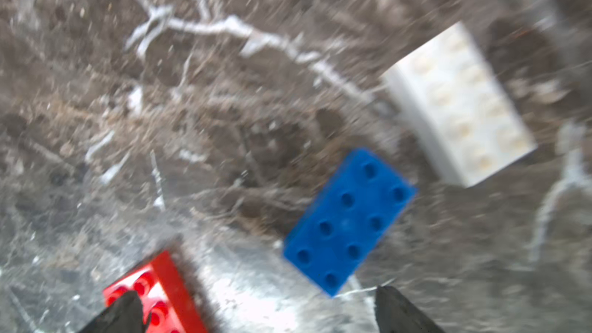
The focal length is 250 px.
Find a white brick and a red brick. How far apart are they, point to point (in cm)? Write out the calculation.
White brick: pixel (458, 105), depth: about 11.3 cm
Red brick: pixel (170, 324), depth: about 12.8 cm
Gap across the image: about 17.1 cm
Depth gap = 12.8 - 11.3 = 1.5 cm
Total distance = sqrt(gap across the image^2 + depth gap^2) = sqrt(17.1^2 + 1.5^2) = 17.2 cm
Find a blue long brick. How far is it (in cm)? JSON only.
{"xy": [349, 222], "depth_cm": 11.8}
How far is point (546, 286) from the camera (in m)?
0.130
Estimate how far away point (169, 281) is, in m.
0.138
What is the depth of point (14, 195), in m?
0.158
